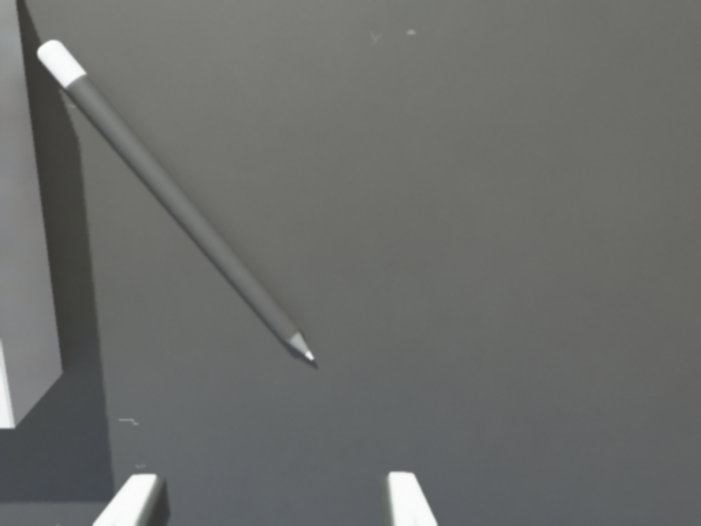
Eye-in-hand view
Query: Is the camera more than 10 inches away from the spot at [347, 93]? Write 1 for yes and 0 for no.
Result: 0
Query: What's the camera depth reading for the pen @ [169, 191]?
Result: Approx. 6.8 inches
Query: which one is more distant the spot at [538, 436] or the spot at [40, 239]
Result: The spot at [538, 436]
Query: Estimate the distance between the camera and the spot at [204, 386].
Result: Approx. 8.0 inches
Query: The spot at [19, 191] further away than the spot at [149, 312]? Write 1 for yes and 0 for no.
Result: 0
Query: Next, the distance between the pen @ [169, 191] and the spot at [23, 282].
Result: Approx. 2.0 inches
